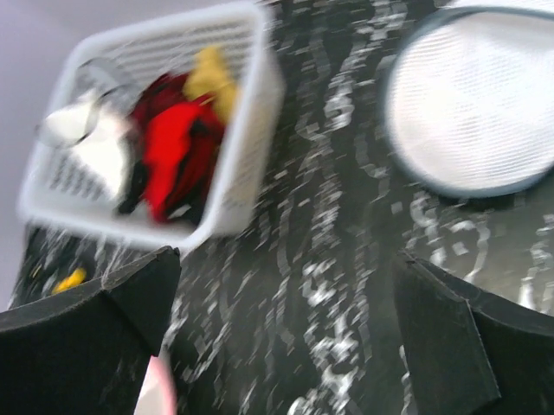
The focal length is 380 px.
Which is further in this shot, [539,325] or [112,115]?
[112,115]

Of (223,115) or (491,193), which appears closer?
(491,193)

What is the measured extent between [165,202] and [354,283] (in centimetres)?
20.9

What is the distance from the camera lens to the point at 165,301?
13.7 cm

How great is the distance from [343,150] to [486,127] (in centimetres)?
14.6

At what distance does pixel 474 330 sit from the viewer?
2.99 inches

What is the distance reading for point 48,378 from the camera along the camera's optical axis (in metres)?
0.074

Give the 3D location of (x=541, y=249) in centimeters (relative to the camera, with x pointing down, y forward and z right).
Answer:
(3.4, 28.5, 21.3)

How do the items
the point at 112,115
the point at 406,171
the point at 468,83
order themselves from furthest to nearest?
the point at 112,115 > the point at 406,171 > the point at 468,83

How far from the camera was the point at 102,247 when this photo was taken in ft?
1.888

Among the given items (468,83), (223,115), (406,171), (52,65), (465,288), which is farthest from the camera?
(52,65)

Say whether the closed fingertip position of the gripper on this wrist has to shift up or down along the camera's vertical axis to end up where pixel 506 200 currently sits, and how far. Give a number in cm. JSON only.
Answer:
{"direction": "up", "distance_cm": 2.6}

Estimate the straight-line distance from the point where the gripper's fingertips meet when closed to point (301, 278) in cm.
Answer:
24.9

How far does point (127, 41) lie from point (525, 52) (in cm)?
45.8

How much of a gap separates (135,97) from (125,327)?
1.717ft

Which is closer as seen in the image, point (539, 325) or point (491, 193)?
point (539, 325)

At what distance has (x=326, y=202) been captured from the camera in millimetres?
399

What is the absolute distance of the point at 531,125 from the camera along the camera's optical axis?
0.277m

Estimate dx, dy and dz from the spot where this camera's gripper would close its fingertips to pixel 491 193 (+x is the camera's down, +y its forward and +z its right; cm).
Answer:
(-3.0, 12.9, 16.4)

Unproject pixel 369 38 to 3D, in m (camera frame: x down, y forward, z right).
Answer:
(-0.196, 0.428, 0.107)

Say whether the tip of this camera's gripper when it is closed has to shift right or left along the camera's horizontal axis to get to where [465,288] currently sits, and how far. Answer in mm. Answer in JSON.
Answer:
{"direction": "right", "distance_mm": 47}

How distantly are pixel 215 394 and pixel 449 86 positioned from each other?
388 millimetres

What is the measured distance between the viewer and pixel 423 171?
0.313m

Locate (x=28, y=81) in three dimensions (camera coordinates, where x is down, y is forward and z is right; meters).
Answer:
(-0.225, 0.697, -0.442)

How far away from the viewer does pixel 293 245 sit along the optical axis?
40.6 cm

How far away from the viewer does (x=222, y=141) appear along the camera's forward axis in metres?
0.403

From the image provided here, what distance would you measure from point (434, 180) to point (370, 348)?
0.530ft
